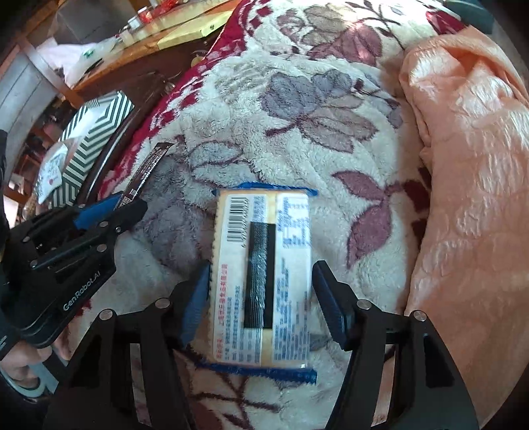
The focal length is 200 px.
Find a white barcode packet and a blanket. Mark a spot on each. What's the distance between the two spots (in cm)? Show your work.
White barcode packet: at (260, 309), depth ≈ 9.8 cm
Blanket: at (296, 94), depth ≈ 18.1 cm
Offset across the image ≈ 17.8 cm
Depth offset = 18.1 - 9.8 = 8.3 cm
Distance = √(offset across the image² + depth offset²) = √(17.8² + 8.3²) = 19.6 cm
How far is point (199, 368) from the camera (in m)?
0.117
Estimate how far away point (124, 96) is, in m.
0.201
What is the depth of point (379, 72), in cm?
20.1
